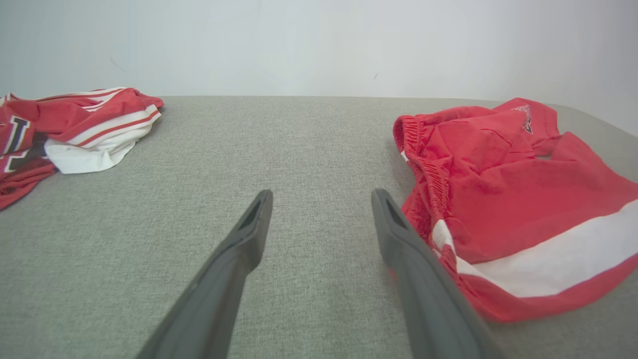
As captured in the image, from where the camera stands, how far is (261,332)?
0.145 meters

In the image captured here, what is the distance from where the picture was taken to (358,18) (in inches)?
20.88

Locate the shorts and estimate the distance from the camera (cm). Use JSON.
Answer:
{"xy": [498, 189], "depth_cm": 20.9}

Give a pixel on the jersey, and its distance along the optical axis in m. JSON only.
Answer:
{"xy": [74, 124], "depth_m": 0.239}

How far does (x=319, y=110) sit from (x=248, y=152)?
0.489 ft

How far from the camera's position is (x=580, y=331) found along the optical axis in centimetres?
15.5

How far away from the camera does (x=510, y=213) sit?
20.4cm

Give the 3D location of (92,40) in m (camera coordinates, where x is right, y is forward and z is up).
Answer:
(-0.491, 0.489, 0.329)

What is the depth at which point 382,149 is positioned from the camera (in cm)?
28.1

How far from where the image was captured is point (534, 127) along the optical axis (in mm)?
341

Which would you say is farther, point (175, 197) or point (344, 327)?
point (175, 197)

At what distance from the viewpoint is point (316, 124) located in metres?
0.322

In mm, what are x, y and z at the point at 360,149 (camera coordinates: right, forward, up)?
(48, 279, 49)

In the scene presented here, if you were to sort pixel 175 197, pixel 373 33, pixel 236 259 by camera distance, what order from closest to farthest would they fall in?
pixel 236 259 < pixel 175 197 < pixel 373 33

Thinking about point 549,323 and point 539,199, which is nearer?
point 549,323

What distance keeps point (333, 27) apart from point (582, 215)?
0.554 metres

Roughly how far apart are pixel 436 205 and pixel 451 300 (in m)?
0.125

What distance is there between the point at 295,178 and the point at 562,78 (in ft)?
2.999

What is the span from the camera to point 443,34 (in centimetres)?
56.8
